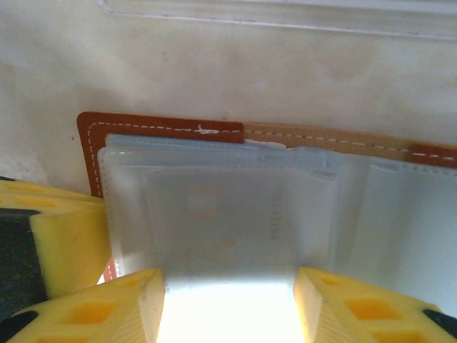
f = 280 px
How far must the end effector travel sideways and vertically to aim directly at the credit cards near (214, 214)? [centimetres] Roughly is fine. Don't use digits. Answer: left: one centimetre; up: two centimetres
